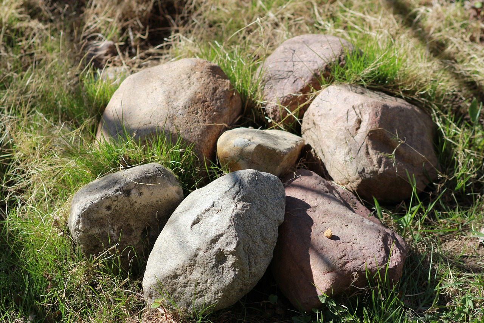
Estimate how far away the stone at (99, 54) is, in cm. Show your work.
Endpoints: (86, 54), (117, 54)
Actual size ~ 31.8 cm
Size in the image = 117 - 86 = 31 px
Focal length ~ 410 px
Distance from the camera = focal length * actual size / size in the image = 410 * 31.8 / 31 = 420.6 cm
